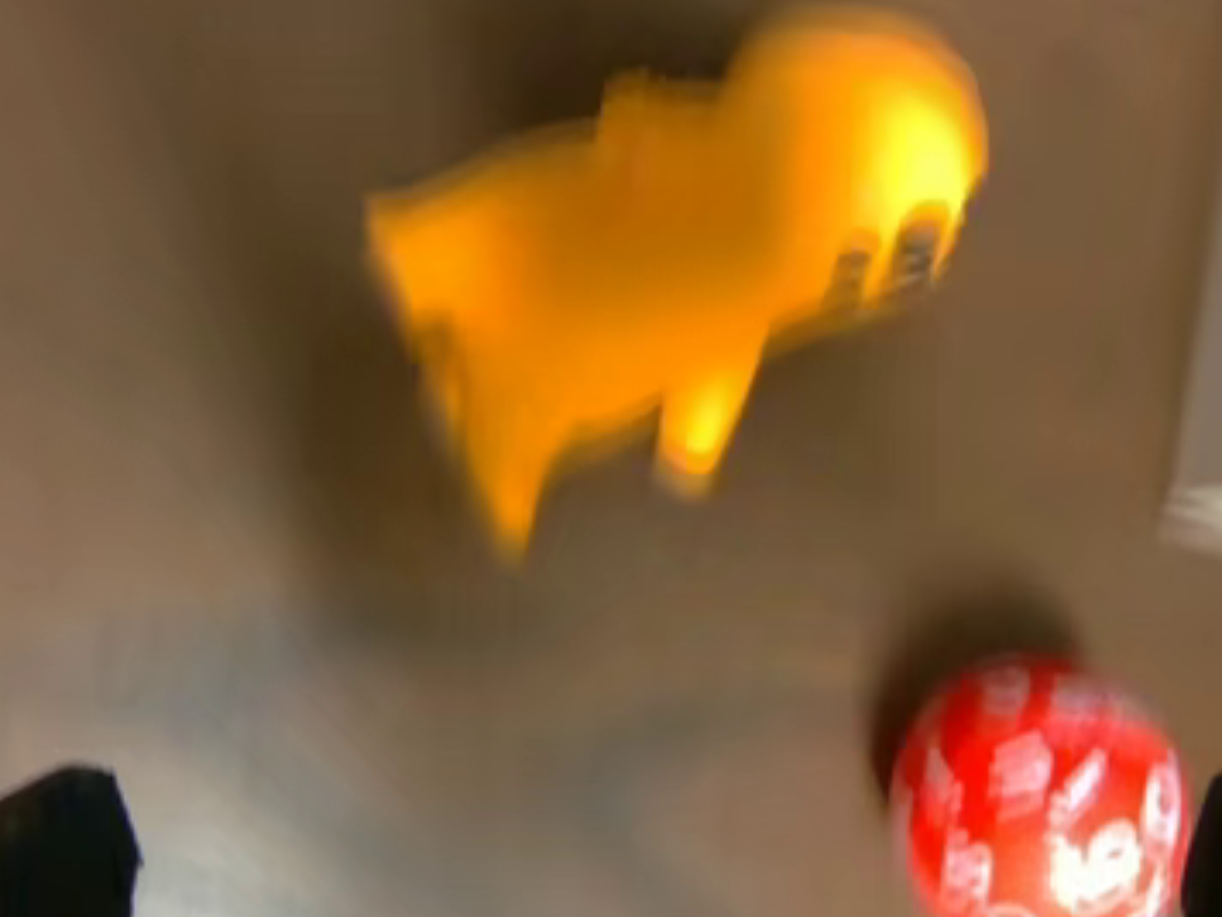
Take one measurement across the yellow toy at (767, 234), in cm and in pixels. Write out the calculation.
Actual size ≈ 12.8 cm
Edge pixels: (431, 387), (982, 137)
Apparent size = √((982 − 431)² + (387 − 137)²) = 605 px
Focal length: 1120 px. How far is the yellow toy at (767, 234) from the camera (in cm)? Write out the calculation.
Distance = focal length × actual size / apparent size = 1120 × 12.8 / 605 = 23.7 cm
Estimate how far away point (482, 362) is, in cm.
21.8
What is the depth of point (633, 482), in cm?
27.6
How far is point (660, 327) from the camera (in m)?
0.223
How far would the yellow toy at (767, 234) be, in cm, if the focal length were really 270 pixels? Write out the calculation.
Distance = focal length × actual size / apparent size = 270 × 12.8 / 605 = 5.7 cm
